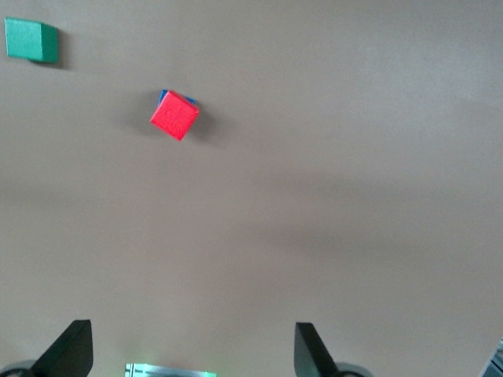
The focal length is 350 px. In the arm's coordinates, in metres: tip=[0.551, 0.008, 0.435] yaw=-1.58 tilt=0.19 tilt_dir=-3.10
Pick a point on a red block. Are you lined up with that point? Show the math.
Red block: pixel (175, 115)
Where the gripper would land: (207, 161)
Error right in the picture ≈ -0.043 m
Error up in the picture ≈ 0.082 m
Picture right, in the arm's axes = (cos(yaw), sin(yaw)) = (cos(-1.58), sin(-1.58)) = (-0.009, -1.000)
Picture up, in the arm's axes = (-sin(yaw), cos(yaw)) = (1.000, -0.009)
Move = error right × picture right + error up × picture up = -0.043 × (-0.009, -1.000) + 0.082 × (1.000, -0.009) = (0.082, 0.042) m
Target = tip + move = (0.551, 0.008) + (0.082, 0.042) = (0.633, 0.050) m
Length of the move = √(0.082² + 0.042²) = 0.092 m
Lined up (within 0.02 m)? 0.092 ≥ 0.02, so no
